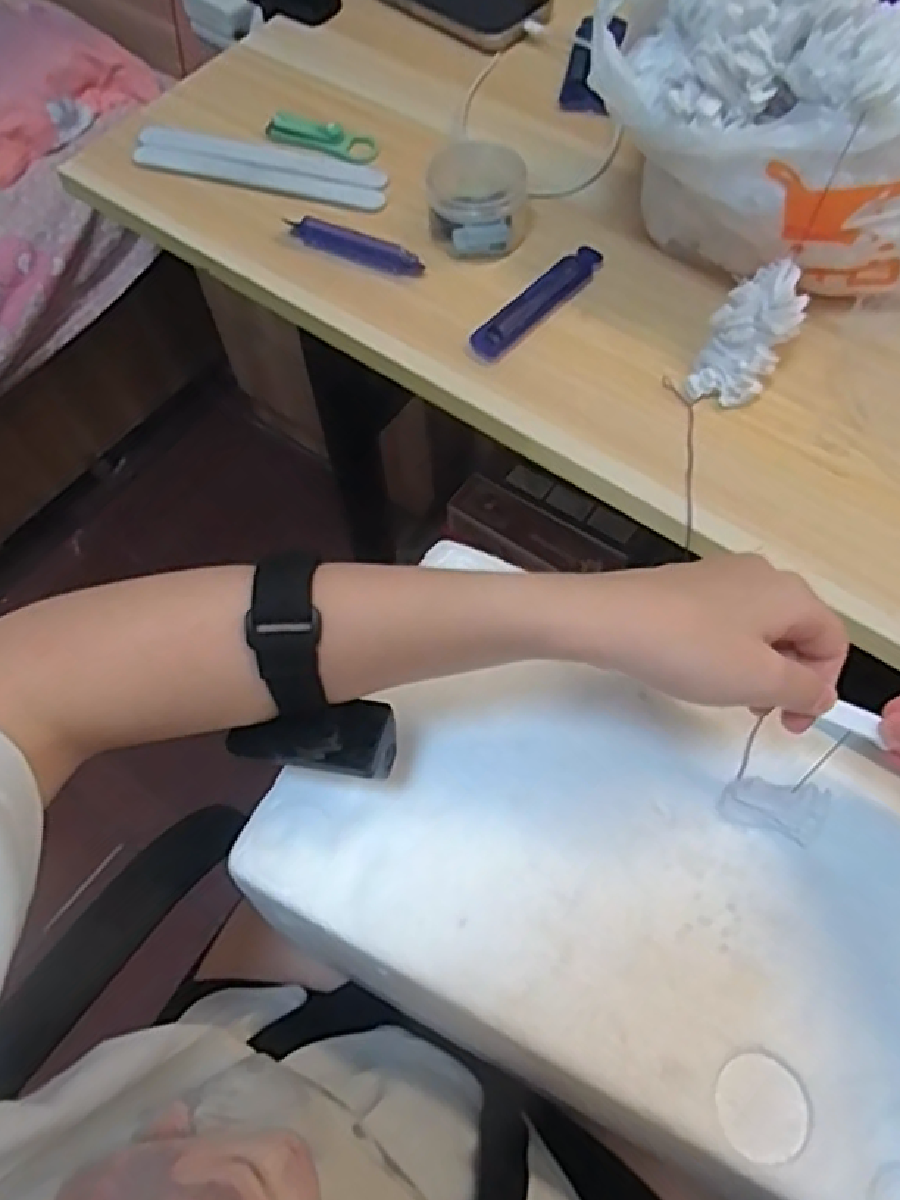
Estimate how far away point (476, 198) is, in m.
0.471
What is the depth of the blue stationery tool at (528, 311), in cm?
47.8
